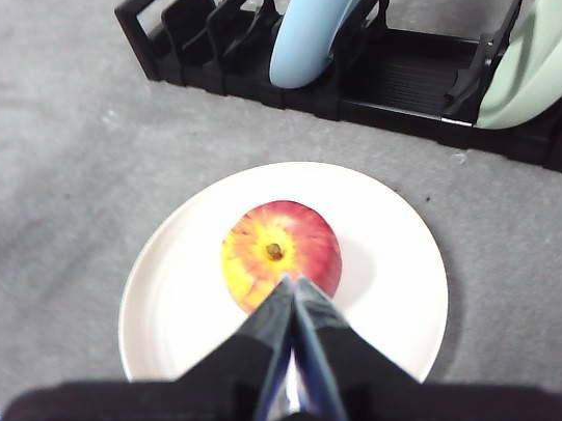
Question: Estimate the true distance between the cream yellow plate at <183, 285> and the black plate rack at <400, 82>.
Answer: Just about 25.5 cm.

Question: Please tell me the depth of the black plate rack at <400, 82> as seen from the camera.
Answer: The black plate rack at <400, 82> sits about 41.2 cm away.

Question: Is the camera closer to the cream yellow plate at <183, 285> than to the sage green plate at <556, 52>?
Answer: No.

